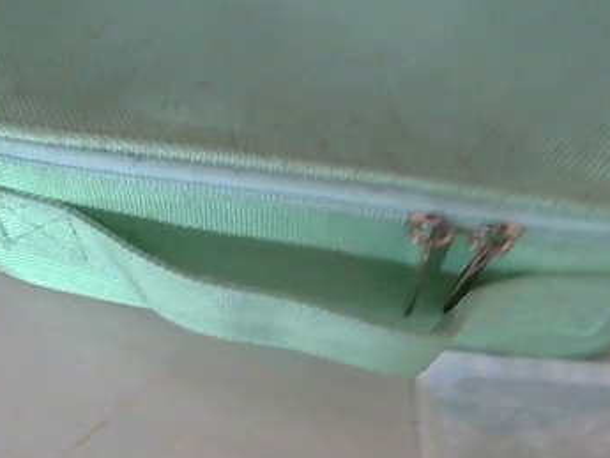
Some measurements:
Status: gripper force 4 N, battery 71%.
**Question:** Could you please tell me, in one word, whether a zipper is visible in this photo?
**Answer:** Yes

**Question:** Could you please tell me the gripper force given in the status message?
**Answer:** 4 N

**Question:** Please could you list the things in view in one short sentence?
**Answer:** In view are a green fabric case with a strap handle, a zipper with two pulls, a pale surface and a whitish, partly see-through item at the lower right.

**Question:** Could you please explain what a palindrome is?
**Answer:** A palindrome is a word or phrase that reads the same forwards and backwards, such as "level".

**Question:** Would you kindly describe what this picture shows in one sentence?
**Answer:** It is a slightly blurry close-up of a light green fabric case with a pale zipper, two metal zipper pulls and a fabric strap handle, resting on a pale surface.

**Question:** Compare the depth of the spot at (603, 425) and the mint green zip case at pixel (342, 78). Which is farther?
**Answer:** spot at (603, 425)

